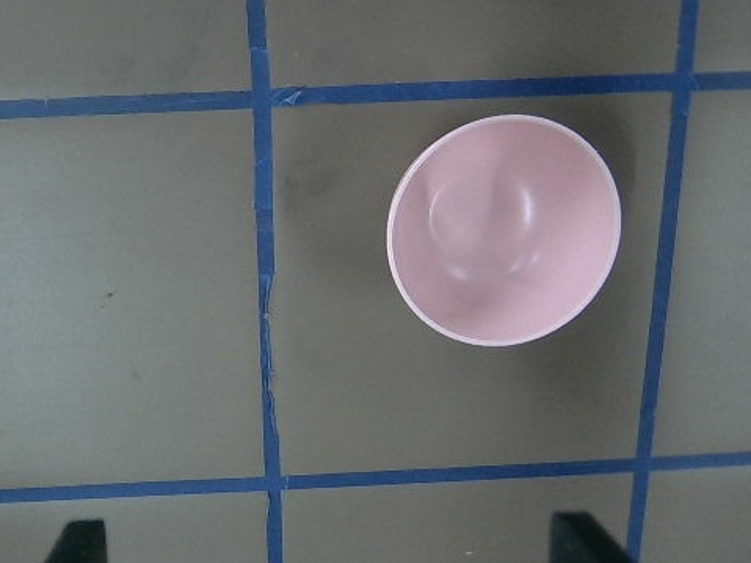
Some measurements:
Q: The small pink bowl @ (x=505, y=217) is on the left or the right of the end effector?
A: right
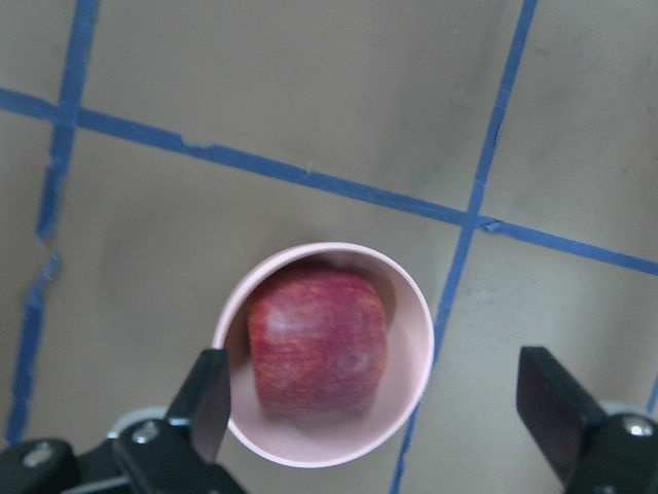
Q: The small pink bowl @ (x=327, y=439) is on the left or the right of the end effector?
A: left
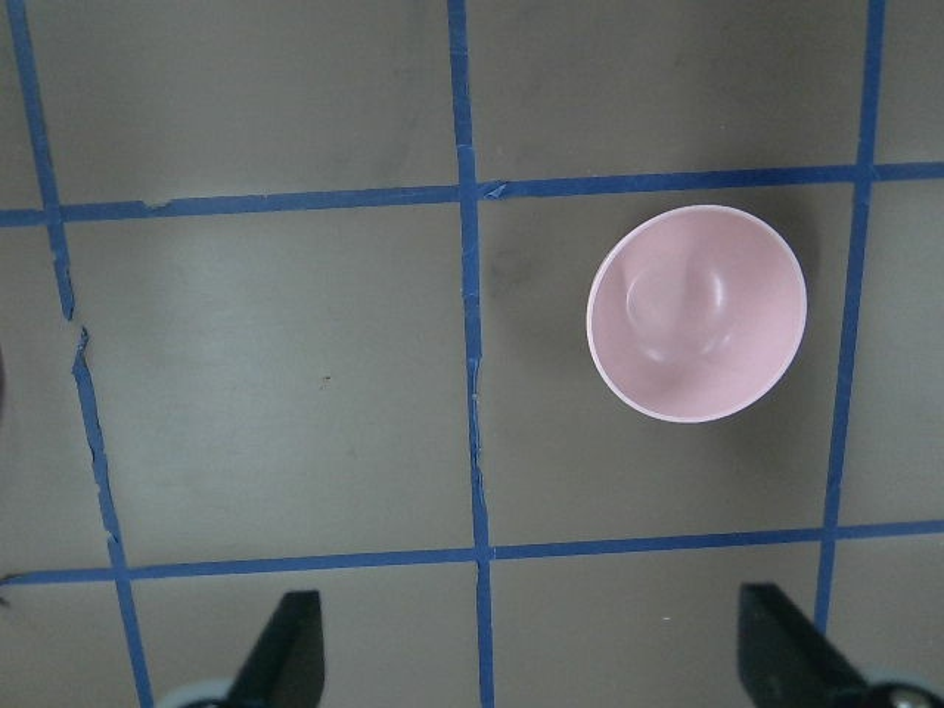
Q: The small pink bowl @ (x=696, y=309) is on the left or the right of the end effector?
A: right
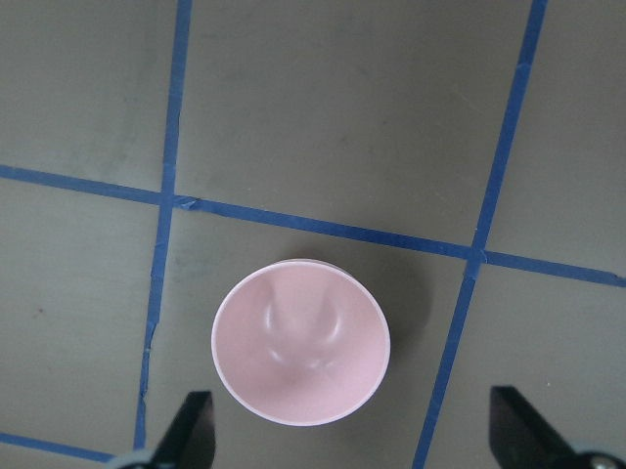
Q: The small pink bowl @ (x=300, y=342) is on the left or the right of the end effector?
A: left
